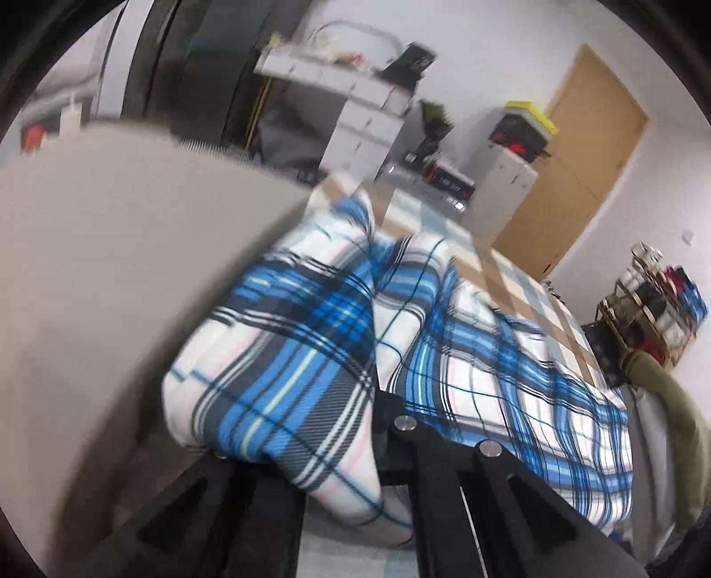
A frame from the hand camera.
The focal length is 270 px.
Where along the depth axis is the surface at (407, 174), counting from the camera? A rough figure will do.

around 119cm

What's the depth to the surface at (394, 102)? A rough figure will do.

around 115cm

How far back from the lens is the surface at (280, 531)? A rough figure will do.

around 4cm

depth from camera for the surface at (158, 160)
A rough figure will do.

around 17cm

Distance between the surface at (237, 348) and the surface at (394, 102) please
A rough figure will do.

around 153cm

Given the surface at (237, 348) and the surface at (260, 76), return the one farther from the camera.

the surface at (260, 76)

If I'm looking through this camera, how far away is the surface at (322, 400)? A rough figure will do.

around 7cm

